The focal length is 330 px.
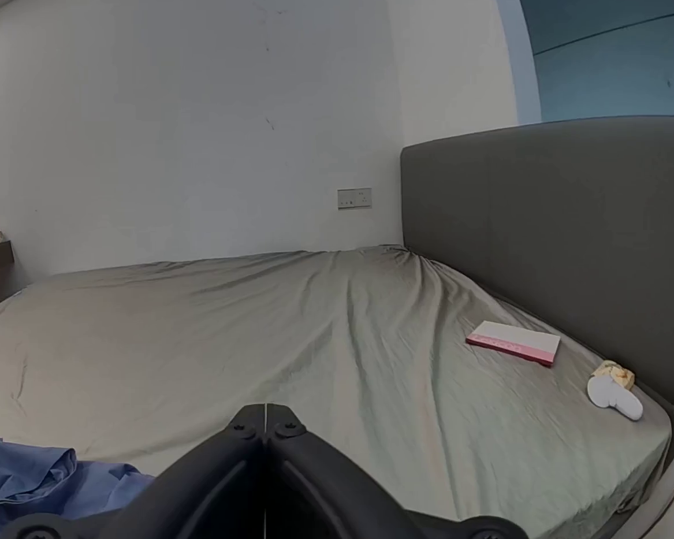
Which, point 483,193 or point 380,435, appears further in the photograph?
point 483,193

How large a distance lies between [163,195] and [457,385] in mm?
1481

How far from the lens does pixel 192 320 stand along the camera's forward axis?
2.803 ft

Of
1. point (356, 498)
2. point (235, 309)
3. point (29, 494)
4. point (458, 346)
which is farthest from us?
point (235, 309)

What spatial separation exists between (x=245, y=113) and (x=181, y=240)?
706 mm

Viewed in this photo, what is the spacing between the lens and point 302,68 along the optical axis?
1416mm

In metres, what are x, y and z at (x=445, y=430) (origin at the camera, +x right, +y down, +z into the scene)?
(0.178, 0.246, 0.462)

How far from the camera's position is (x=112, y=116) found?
4.090 ft

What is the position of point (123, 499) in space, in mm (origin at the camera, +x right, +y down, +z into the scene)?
(-255, 303, 289)

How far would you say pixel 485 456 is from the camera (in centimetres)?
40.1

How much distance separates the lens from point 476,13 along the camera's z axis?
83.4cm

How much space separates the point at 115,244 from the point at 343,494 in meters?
1.768

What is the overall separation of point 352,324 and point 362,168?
3.330 feet

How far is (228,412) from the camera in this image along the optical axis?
499mm

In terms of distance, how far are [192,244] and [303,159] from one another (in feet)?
2.280

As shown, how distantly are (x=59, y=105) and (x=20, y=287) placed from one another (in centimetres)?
112.1

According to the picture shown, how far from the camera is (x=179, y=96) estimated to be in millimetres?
1313

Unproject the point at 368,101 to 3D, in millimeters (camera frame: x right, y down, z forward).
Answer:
(188, -841, 1529)

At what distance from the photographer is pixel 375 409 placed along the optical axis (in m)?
0.521

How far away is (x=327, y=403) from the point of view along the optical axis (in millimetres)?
537

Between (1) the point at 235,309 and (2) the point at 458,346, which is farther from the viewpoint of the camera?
(1) the point at 235,309

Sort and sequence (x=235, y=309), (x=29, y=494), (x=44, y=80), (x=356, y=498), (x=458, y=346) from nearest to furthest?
(x=356, y=498)
(x=29, y=494)
(x=458, y=346)
(x=235, y=309)
(x=44, y=80)

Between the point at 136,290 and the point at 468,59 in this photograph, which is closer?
the point at 468,59
